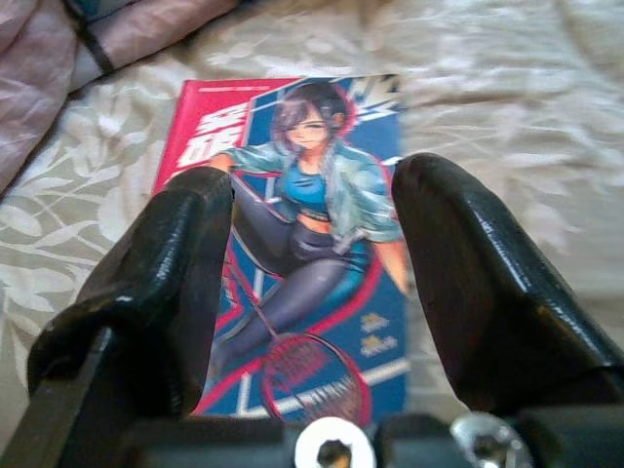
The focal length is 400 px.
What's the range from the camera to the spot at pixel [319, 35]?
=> around 0.290 metres
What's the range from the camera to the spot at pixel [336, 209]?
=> around 0.208 metres
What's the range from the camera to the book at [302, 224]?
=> around 0.206 metres
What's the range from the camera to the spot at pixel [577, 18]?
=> around 0.273 metres
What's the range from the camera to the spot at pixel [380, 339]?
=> around 0.171 metres
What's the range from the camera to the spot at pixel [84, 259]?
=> around 0.221 metres
